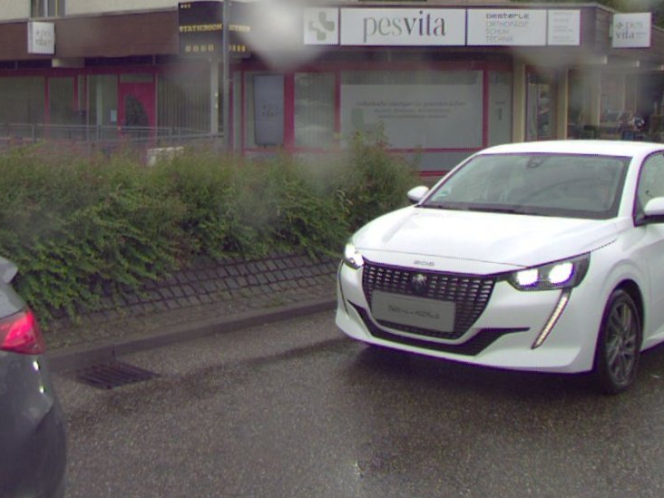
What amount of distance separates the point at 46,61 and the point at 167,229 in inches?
765

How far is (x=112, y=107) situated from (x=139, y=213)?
63.1 ft

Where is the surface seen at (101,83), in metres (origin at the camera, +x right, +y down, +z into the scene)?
(-6.50, -4.47, 25.00)

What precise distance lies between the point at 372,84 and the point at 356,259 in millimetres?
16486

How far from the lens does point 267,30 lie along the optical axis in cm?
2030

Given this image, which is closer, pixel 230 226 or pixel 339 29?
pixel 230 226

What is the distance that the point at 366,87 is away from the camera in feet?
72.9

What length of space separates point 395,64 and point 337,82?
58.4 inches

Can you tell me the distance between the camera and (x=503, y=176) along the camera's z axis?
7912mm

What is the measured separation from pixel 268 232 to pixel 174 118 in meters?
15.6

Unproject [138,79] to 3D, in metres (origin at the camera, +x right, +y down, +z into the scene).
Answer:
(-5.70, -4.82, 26.35)

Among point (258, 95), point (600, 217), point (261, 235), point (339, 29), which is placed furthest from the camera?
point (258, 95)

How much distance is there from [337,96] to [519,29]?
4.30m

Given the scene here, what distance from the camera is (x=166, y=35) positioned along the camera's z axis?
21455 millimetres

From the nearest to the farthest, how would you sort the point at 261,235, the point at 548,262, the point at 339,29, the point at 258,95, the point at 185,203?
the point at 548,262 → the point at 185,203 → the point at 261,235 → the point at 339,29 → the point at 258,95

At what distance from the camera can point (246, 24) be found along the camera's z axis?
1669 centimetres

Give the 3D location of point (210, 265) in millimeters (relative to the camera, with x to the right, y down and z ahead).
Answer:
(-1014, 149, 7715)

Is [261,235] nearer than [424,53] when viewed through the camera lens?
Yes

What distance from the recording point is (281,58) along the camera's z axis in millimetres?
21547

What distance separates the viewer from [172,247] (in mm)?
7347

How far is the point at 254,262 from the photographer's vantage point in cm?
811

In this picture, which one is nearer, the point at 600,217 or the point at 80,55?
the point at 600,217

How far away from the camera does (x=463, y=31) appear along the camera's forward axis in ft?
70.4
